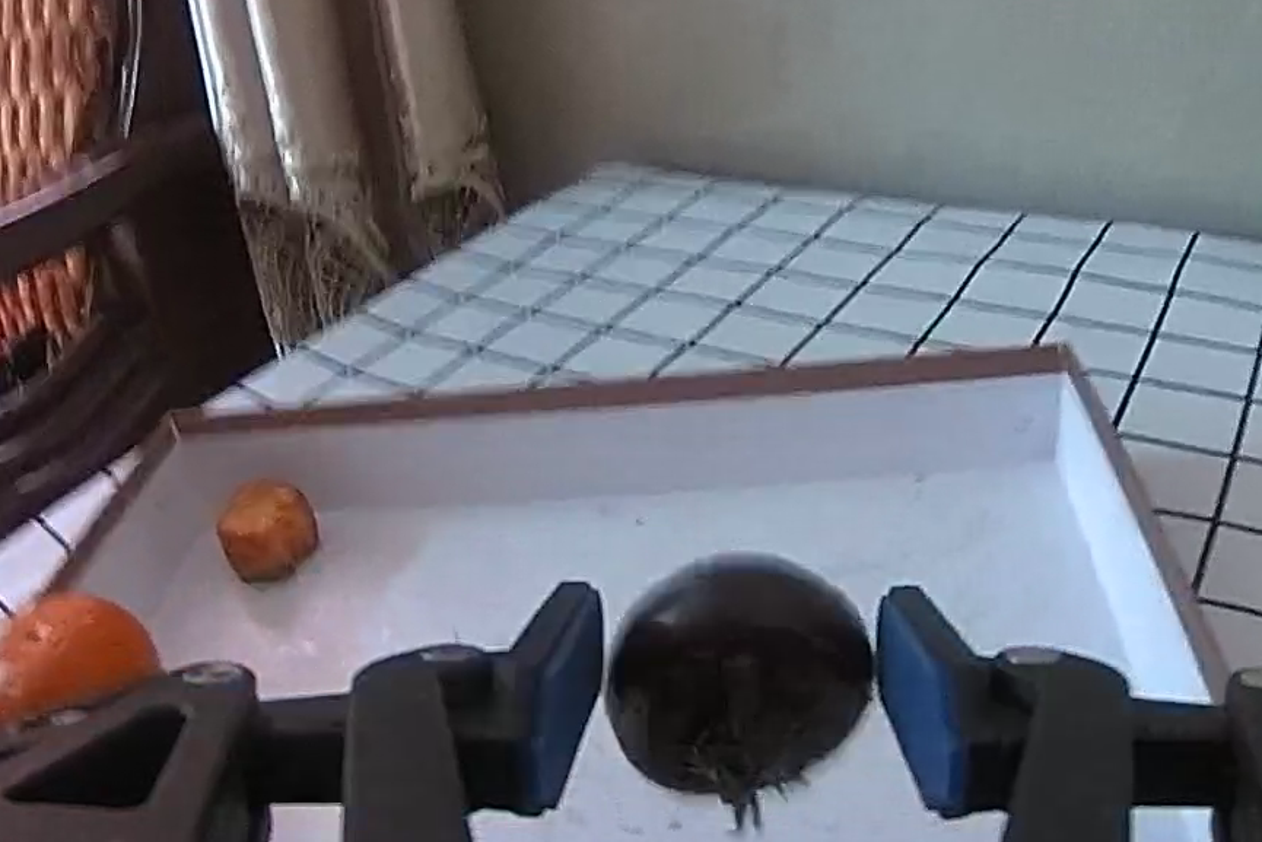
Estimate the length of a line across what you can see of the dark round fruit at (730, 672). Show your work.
True size ≈ 3.0 cm
Opposite edges: (649, 591), (820, 762)
Size in pixels = √((820 − 649)² + (762 − 591)²) = 242 px
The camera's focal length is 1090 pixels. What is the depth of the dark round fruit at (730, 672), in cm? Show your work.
Depth = focal length × true size ÷ size in pixels = 1090 × 3.0 ÷ 242 = 13.5 cm
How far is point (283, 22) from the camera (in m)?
0.62
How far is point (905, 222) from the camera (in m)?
0.56
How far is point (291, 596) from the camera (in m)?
0.34
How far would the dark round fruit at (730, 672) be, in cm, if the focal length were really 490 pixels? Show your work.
Depth = focal length × true size ÷ size in pixels = 490 × 3.0 ÷ 242 = 6.1 cm
